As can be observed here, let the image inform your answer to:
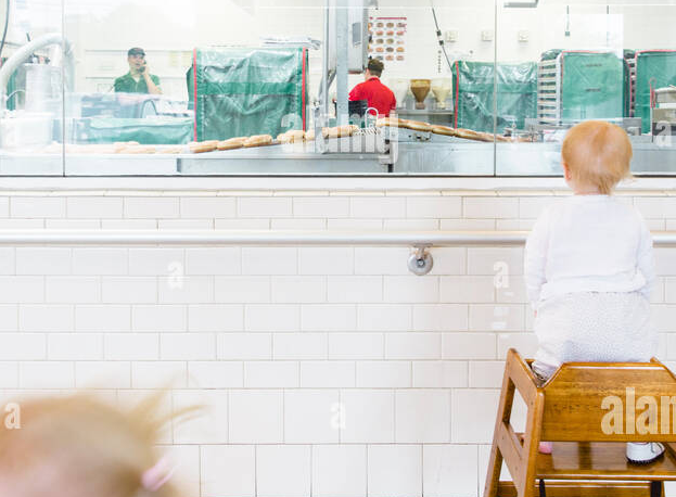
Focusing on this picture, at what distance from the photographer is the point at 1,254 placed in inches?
128

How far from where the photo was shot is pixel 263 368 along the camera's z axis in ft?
10.7

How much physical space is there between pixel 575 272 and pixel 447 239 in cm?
61

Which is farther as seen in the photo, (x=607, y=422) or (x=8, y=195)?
(x=8, y=195)

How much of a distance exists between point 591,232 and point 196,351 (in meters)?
1.43

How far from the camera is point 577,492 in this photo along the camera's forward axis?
2.47 m

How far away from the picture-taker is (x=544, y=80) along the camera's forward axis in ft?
12.1

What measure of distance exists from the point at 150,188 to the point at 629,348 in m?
1.64

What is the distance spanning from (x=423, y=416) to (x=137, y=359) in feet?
3.22

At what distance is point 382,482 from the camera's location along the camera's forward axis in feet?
10.8

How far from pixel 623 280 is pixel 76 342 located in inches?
71.2

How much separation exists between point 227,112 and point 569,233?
160cm

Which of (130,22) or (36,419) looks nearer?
(36,419)

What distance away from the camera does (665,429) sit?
7.01 ft

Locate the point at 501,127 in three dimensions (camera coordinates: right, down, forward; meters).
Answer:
(0.61, -0.45, 3.58)

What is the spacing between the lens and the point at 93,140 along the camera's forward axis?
3.46 m

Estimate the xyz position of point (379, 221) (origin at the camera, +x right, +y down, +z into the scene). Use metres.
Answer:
(0.14, -0.09, 3.24)

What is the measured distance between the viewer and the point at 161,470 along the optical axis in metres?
0.91

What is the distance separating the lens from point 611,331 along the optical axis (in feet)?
8.04

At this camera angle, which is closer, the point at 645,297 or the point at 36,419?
the point at 36,419

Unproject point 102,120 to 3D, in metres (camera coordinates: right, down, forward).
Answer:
(-0.86, -0.47, 3.50)

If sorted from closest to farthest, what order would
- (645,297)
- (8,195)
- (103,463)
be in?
(103,463) < (645,297) < (8,195)

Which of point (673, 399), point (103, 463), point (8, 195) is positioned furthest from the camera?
point (8, 195)
